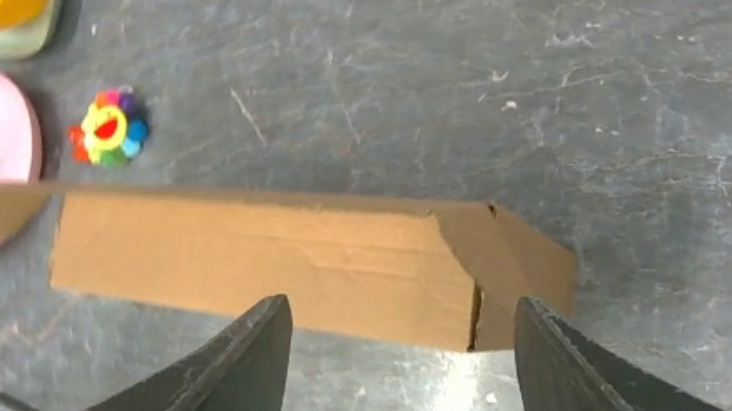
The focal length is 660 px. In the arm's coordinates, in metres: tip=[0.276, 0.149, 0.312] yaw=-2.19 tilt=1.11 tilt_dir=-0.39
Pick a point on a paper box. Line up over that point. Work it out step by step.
Paper box: at (430, 273)
Going straight down, the gripper lands at: (600, 333)
Gap right in the image ≈ -0.041 m
Gap up in the image ≈ 0.023 m
Image right, in the arm's axes = (cos(yaw), sin(yaw)) = (cos(-2.19), sin(-2.19)) = (-0.580, -0.814)
Image up, in the arm's axes = (-sin(yaw), cos(yaw)) = (0.814, -0.580)
Move = gap right * image right + gap up * image up = -0.041 * (-0.580, -0.814) + 0.023 * (0.814, -0.580) = (0.043, 0.020) m
New position = tip + move = (0.276, 0.149) + (0.043, 0.020) = (0.319, 0.169) m
Length of the move = sqrt(0.043^2 + 0.020^2) = 0.047 m
Already lined up (within 0.02 m)? 0.047 >= 0.02, so no
